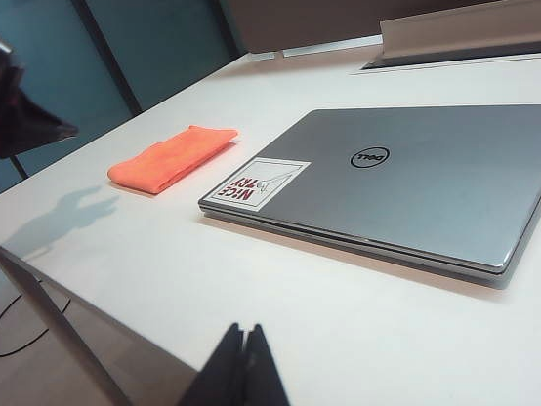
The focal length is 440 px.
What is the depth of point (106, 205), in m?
0.62
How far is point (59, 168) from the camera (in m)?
0.86
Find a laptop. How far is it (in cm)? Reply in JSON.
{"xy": [434, 188], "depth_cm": 36.8}
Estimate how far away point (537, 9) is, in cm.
64.5
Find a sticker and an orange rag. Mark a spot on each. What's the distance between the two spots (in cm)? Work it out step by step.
Sticker: pixel (254, 185), depth ≈ 47.9 cm
Orange rag: pixel (171, 159), depth ≈ 65.6 cm
Gap across the image ≈ 14.0 cm
Depth gap = 65.6 - 47.9 = 17.7 cm
Distance = √(gap across the image² + depth gap²) = √(14.0² + 17.7²) = 22.6 cm
